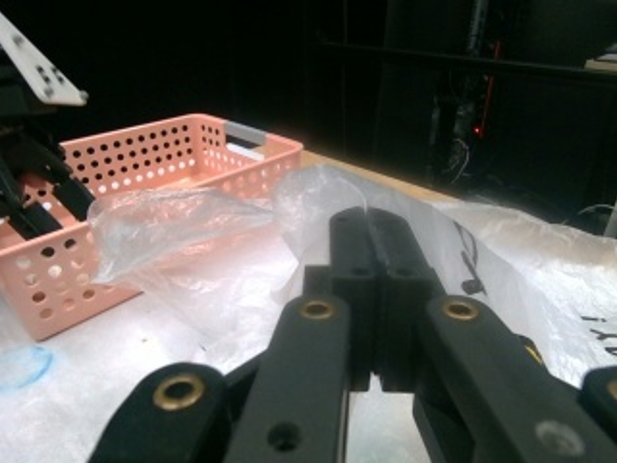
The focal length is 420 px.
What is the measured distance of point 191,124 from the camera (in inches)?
22.20

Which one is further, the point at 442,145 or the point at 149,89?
the point at 442,145

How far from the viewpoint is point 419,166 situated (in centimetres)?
182.7

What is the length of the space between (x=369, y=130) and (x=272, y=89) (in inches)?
15.11

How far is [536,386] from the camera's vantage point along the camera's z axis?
5.3 centimetres

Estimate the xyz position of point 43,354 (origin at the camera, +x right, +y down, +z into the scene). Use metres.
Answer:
(-0.187, 0.087, 0.305)

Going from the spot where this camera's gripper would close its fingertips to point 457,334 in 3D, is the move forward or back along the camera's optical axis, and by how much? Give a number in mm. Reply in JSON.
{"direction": "back", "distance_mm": 47}

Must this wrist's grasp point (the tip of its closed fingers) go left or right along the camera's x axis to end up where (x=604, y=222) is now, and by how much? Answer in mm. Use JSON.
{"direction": "right", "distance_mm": 1064}

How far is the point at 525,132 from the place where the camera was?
1.70 m

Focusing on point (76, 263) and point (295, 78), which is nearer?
point (76, 263)

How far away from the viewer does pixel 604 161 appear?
1.43 m

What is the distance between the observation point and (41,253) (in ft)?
0.96

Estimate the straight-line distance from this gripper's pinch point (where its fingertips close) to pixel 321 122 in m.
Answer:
1.53

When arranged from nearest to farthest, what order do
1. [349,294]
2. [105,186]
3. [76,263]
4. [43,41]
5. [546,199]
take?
[349,294]
[76,263]
[105,186]
[43,41]
[546,199]

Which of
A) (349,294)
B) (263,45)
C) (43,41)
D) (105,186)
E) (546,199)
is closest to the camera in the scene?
(349,294)

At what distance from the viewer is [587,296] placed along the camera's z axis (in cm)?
29.5

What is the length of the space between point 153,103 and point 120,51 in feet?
0.52

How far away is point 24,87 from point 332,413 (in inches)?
13.32

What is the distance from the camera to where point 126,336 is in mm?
317

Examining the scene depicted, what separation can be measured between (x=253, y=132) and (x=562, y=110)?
1524mm

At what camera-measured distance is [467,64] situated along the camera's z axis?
1.00 metres

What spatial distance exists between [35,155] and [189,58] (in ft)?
3.48

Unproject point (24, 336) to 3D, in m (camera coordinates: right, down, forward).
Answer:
(-0.211, 0.078, 0.322)

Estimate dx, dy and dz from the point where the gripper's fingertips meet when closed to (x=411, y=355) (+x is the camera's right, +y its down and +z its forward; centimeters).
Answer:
(0.6, 1.8, -3.0)

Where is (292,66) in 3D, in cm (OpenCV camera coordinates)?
(-5.6, -58.1, 148.0)

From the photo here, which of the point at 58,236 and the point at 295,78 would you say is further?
the point at 295,78
